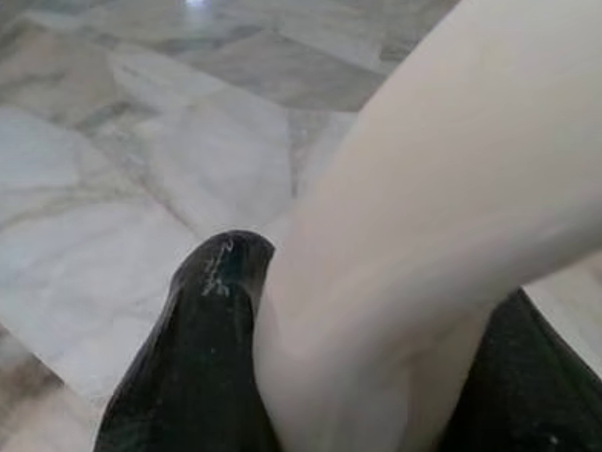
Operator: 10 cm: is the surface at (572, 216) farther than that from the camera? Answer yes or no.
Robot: No
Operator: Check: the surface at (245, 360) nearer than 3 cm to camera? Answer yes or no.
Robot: No
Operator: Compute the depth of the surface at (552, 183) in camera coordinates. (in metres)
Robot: 0.072
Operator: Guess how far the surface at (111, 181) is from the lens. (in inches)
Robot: 46.4
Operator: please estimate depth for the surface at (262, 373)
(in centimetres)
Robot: 6.4
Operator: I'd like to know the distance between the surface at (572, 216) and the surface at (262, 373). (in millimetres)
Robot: 39
